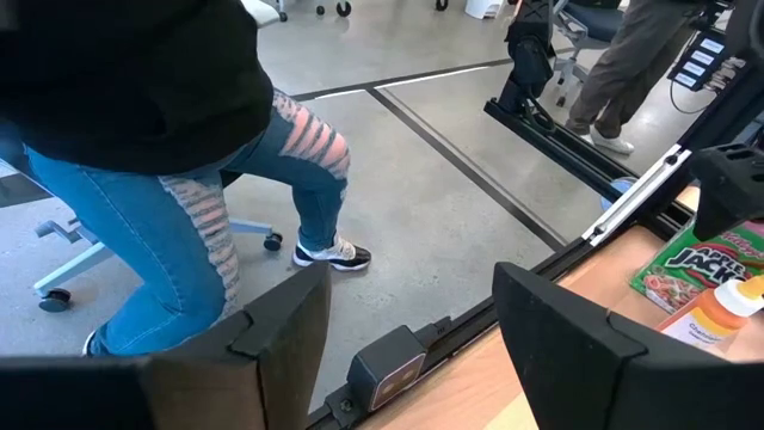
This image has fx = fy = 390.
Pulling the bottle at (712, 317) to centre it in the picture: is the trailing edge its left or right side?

Right.

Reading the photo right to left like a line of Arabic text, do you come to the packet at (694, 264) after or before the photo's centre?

Before.

